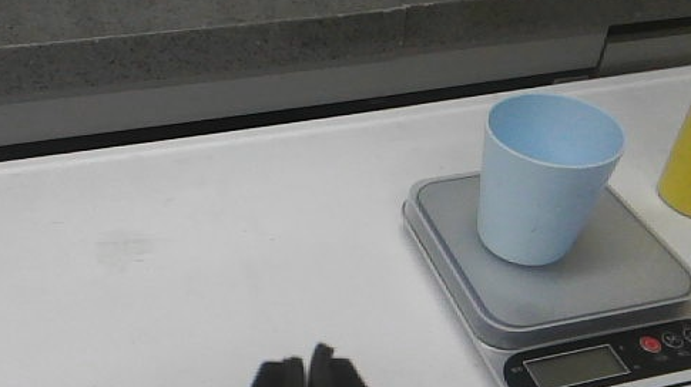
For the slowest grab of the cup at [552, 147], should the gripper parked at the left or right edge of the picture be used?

left

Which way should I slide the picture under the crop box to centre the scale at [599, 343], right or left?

left

